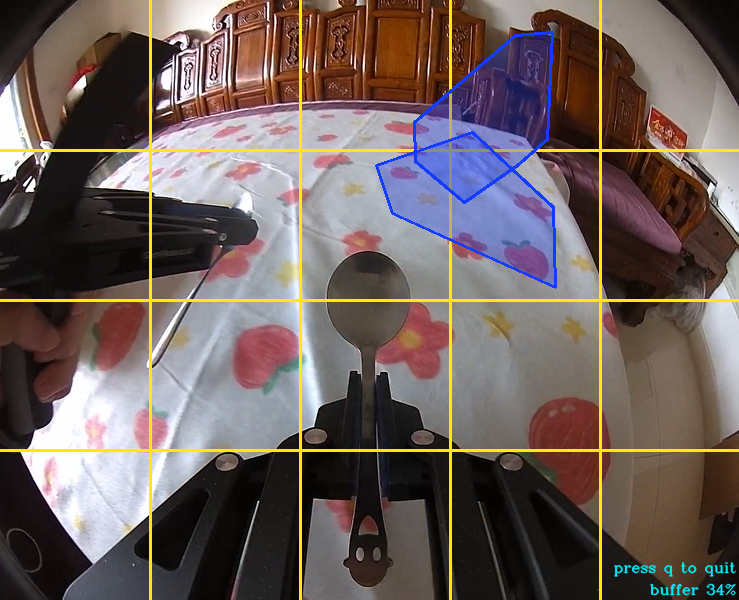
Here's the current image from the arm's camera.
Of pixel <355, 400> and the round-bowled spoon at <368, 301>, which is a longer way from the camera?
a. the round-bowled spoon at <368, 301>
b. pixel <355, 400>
a
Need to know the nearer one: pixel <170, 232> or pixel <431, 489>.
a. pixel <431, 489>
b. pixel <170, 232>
a
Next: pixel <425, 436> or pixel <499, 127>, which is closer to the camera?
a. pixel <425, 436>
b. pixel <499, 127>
a
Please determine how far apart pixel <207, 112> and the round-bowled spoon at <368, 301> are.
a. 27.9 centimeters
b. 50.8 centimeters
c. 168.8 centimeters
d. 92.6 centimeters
c
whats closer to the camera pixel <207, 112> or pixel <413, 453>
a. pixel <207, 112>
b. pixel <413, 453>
b
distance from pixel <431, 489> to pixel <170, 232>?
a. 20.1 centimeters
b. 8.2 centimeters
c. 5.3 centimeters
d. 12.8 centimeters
d
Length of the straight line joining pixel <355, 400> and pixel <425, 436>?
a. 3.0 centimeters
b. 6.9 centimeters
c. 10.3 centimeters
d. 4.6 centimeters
a
